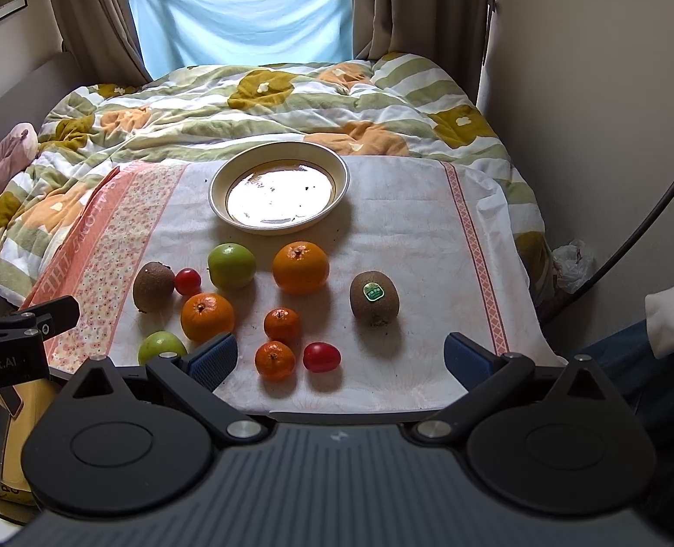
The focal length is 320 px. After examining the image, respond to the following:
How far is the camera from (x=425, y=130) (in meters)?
0.85

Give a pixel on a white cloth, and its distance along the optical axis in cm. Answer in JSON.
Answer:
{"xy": [412, 235], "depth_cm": 42.1}

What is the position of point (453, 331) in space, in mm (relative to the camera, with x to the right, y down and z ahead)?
(128, 64, 340)

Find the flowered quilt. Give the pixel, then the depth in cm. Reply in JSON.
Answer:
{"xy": [264, 100], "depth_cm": 96.7}

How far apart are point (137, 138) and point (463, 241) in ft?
3.51

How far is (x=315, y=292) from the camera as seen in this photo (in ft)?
1.22

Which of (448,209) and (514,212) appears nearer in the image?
(448,209)

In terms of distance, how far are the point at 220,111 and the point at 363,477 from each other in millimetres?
1190

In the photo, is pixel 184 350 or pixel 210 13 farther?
pixel 210 13

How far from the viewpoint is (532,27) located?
0.74m

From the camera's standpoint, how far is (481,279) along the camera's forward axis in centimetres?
37.7

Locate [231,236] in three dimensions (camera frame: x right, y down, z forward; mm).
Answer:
(-143, -49, 421)

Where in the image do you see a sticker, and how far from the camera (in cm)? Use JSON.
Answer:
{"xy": [373, 298], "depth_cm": 32.3}

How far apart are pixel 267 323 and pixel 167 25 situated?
1788 mm

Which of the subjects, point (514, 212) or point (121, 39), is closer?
point (514, 212)

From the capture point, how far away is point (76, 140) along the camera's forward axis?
34.10 inches

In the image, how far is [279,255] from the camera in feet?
1.16

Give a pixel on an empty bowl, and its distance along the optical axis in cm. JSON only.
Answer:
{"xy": [342, 176], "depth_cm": 45.1}

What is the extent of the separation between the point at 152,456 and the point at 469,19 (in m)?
1.63

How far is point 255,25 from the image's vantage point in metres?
1.23

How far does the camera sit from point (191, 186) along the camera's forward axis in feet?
1.60

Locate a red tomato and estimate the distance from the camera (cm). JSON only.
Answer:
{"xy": [321, 357], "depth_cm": 30.4}
